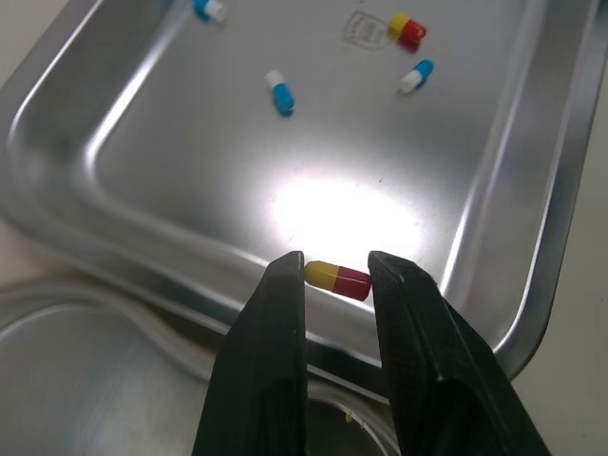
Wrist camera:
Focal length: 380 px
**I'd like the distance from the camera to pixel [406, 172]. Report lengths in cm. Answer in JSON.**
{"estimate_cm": 16.7}

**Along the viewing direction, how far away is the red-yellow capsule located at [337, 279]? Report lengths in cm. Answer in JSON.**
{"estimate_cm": 9.7}

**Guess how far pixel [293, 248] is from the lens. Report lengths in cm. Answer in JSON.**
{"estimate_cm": 15.5}

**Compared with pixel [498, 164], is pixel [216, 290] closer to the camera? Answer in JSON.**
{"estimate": true}

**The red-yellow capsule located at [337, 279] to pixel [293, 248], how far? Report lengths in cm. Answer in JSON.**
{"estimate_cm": 6.0}

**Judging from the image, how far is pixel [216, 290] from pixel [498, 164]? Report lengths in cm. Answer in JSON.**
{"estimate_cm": 13.3}

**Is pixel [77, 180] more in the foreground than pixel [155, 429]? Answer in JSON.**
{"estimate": false}

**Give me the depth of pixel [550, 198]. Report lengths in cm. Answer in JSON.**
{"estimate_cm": 14.3}

